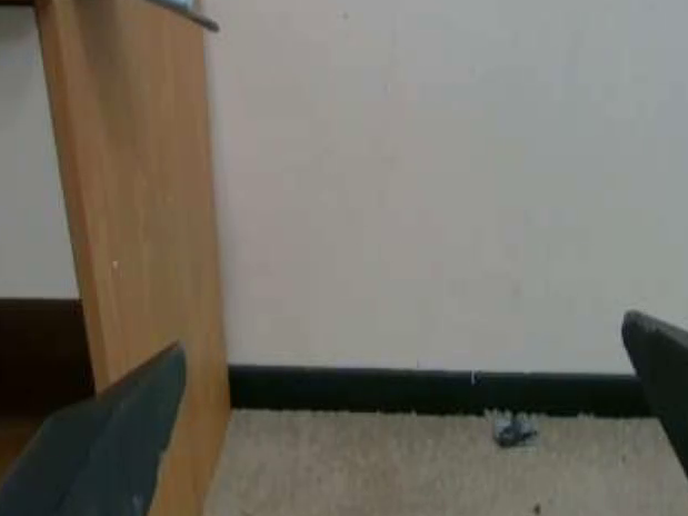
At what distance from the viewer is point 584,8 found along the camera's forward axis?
0.68m

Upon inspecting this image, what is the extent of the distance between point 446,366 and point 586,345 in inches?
8.60

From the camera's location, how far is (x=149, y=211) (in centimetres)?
51.0

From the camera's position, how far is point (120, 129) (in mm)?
452

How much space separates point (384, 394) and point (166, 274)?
1.292 feet

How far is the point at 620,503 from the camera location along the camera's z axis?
686mm

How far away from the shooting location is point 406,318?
2.646ft

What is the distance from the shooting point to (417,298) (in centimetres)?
79.7

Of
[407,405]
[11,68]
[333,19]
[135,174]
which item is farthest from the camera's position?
[407,405]

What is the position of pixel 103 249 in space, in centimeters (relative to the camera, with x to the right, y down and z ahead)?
(-18.6, -0.4, 42.4)

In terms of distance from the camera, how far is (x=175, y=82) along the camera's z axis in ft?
1.93

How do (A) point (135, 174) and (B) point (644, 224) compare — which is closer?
(A) point (135, 174)

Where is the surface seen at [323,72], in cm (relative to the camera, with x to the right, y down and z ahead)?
(-2.6, -17.8, 70.4)

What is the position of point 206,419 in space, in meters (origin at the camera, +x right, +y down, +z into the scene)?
(-0.175, 0.155, 0.685)

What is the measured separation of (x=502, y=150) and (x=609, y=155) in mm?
148

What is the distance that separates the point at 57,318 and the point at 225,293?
0.749ft

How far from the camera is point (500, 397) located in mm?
826

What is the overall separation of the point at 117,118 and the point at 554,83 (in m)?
0.53

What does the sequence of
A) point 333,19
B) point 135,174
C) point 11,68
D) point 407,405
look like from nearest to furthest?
point 11,68, point 135,174, point 333,19, point 407,405

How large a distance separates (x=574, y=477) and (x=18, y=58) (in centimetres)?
71.7

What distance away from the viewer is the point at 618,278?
782 mm

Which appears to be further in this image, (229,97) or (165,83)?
(229,97)

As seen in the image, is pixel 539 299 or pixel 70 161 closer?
pixel 70 161
